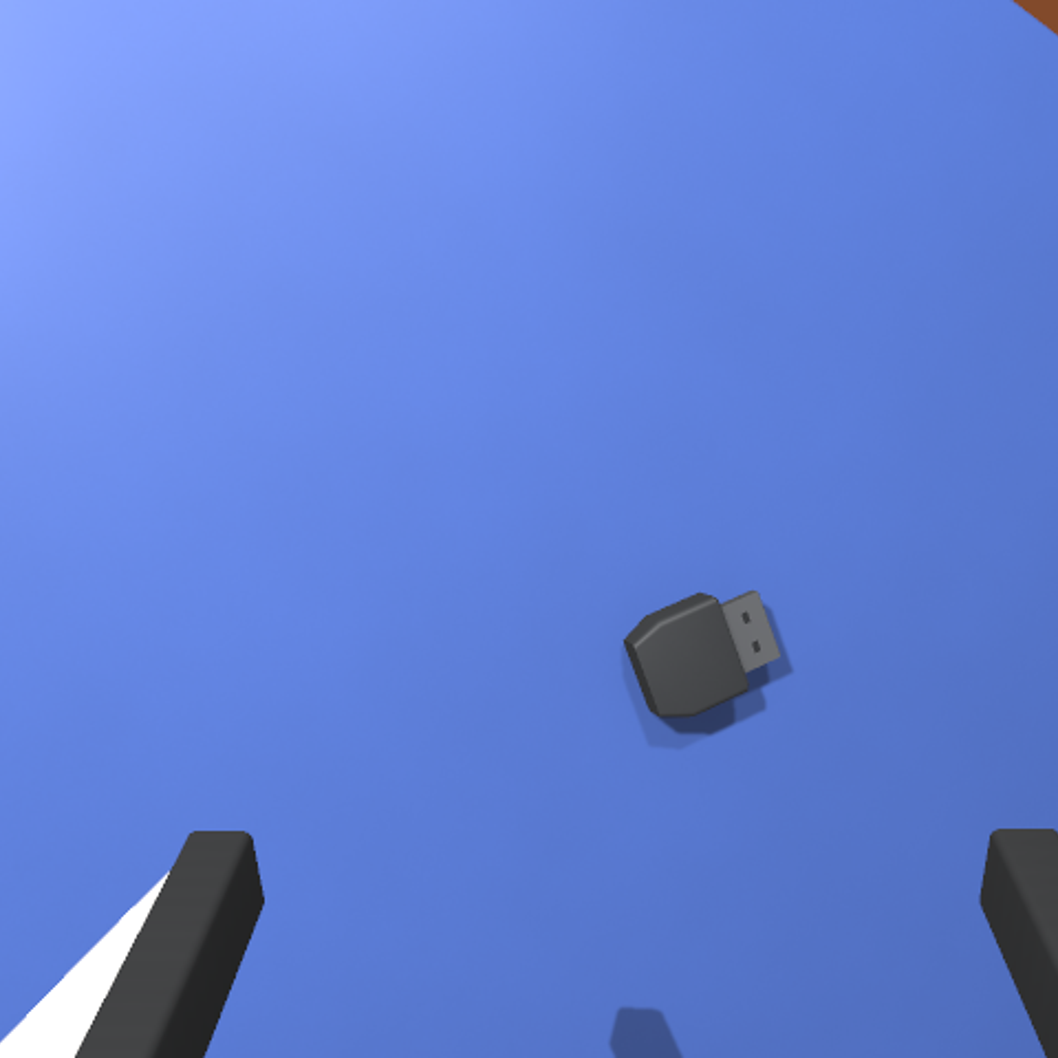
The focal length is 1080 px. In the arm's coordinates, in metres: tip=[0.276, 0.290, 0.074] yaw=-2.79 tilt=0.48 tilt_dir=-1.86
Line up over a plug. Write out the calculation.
Plug: at (699, 651)
Spot straight below the gripper: (461, 685)
Gap right in the image ≈ 0.045 m
Gap up in the image ≈ 0.006 m
Image right, in the arm's axes = (cos(yaw), sin(yaw)) = (cos(-2.79), sin(-2.79)) = (-0.939, -0.344)
Image up, in the arm's axes = (-sin(yaw), cos(yaw)) = (0.344, -0.939)
Move = gap right × image right + gap up × image up = 0.045 × (-0.939, -0.344) + 0.006 × (0.344, -0.939) = (-0.040, -0.021) m
New position = tip + move = (0.276, 0.290) + (-0.040, -0.021) = (0.236, 0.269) m
Distance to move = √((-0.040)² + (-0.021)²) = 0.045 m
Lined up before moving (within 0.02 m)? 0.045 ≥ 0.02, so no
